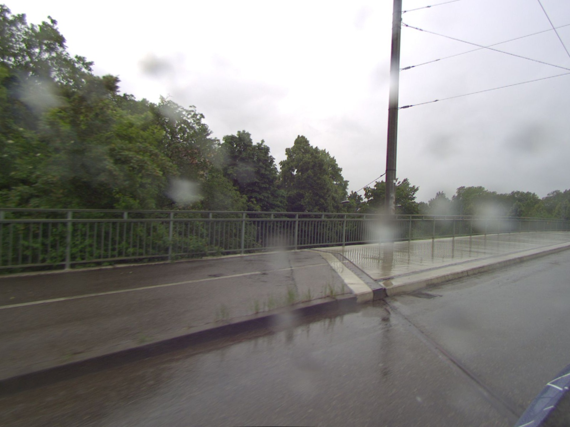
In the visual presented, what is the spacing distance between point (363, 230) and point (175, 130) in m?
8.76

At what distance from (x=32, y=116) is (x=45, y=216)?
527 centimetres

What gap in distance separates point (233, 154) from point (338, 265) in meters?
29.4

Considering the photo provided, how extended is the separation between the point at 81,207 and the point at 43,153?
106 inches

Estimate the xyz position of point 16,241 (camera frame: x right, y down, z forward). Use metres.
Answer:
(-5.18, 0.52, 6.70)

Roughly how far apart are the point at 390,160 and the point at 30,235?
13.5 metres

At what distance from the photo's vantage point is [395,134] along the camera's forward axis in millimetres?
15735

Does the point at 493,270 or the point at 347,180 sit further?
the point at 347,180

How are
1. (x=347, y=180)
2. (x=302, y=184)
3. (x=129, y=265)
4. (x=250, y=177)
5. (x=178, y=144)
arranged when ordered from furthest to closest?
(x=347, y=180)
(x=302, y=184)
(x=250, y=177)
(x=178, y=144)
(x=129, y=265)

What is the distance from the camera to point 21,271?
6597mm

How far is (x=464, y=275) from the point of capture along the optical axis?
29.1 feet

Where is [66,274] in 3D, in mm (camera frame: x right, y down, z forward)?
(-4287, 1162, 6842)

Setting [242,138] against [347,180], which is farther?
[347,180]

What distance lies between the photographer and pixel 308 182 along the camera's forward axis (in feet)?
147

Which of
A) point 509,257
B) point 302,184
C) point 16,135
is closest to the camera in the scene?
point 16,135

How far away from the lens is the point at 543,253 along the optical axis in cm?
1382

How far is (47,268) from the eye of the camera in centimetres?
742

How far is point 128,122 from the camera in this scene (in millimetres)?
9430

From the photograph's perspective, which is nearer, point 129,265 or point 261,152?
point 129,265

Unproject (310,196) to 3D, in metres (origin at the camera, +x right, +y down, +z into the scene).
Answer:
(3.17, -2.04, 43.61)

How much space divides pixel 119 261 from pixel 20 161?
3.52 metres

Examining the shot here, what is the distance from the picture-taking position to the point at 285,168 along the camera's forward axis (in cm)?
4444

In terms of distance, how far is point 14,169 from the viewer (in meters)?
9.54
